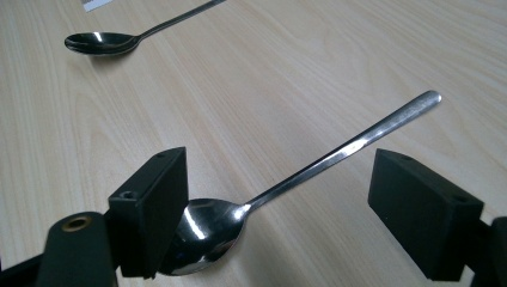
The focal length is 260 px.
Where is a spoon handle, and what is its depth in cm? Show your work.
Pixel: (427, 101)
Endpoints: (248, 208), (438, 94)
Span in the image = √((438 - 248)² + (208 - 94)²) = 222 px
True span ≈ 13.4 cm
Depth = focal length · true span / span in the image = 260 · 13.4 / 222 = 15.7 cm
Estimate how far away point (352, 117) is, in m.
0.160
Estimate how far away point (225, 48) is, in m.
0.201
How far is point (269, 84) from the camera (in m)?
0.179
